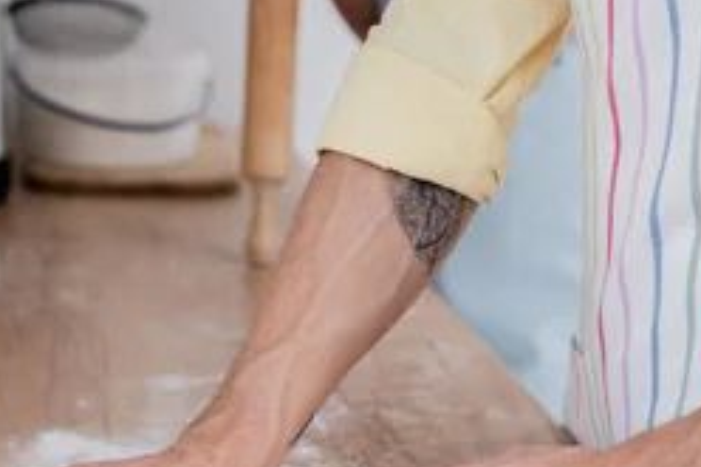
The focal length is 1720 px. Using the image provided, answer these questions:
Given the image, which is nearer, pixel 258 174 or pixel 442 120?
pixel 442 120

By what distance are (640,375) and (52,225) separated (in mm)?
803

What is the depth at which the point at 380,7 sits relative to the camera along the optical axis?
5.67 ft

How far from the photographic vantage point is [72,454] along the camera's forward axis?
97 centimetres

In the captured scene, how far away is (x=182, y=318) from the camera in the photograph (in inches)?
49.6

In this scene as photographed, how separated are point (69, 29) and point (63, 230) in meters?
0.34

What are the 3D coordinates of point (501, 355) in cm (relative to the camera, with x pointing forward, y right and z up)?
(150, 13, -11)

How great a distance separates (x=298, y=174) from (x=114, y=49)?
233 millimetres

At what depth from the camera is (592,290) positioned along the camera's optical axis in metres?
0.92

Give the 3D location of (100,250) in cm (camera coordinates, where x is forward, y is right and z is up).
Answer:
(145, -21, -1)

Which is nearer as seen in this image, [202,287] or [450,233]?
[450,233]

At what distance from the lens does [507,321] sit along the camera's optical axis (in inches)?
58.9

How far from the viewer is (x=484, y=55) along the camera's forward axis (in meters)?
0.96

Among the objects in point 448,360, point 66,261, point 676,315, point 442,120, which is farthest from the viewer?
point 66,261

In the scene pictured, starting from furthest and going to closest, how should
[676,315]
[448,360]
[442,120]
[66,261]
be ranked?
1. [66,261]
2. [448,360]
3. [442,120]
4. [676,315]

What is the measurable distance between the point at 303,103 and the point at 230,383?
3.88 feet

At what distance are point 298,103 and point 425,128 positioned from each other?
3.68ft

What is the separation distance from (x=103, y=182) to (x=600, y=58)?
847 mm

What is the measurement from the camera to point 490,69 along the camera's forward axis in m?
0.96

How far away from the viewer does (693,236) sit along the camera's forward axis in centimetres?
81

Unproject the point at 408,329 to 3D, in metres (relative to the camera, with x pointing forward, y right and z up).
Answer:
(1.24, 0.04, -0.07)

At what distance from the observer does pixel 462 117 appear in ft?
3.16
